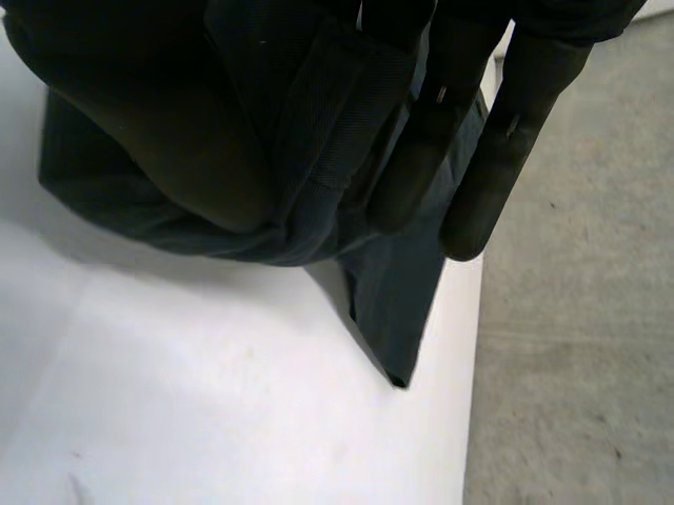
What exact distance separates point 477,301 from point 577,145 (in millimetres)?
310

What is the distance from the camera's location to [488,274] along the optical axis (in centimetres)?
64.6

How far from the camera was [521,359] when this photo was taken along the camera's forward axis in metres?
0.566

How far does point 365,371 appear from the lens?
330mm

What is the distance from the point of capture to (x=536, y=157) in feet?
2.289

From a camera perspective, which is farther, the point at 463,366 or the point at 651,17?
the point at 651,17

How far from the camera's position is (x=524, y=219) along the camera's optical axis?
0.657 meters

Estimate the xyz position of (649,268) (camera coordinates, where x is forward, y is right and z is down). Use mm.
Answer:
(536, 412, 26)

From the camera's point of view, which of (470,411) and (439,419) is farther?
(470,411)

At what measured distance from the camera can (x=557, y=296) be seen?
0.579 meters

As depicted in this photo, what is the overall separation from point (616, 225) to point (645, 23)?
40.9cm

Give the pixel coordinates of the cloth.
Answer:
(348, 117)

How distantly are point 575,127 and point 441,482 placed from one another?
0.587 m

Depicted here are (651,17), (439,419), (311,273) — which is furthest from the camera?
(651,17)

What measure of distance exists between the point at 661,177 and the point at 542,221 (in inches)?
6.42

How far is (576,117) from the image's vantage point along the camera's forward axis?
2.280ft

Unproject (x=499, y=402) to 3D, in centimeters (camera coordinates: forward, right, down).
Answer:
(55.6, 22.4, 20.7)

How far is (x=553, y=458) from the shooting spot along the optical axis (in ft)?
1.629
